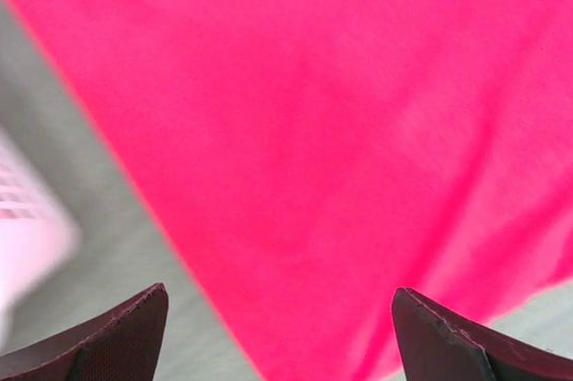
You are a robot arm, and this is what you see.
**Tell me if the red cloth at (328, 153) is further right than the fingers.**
yep

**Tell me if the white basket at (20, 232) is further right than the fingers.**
nope

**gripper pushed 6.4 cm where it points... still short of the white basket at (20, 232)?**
nope

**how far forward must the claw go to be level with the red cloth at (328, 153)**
9.1 cm

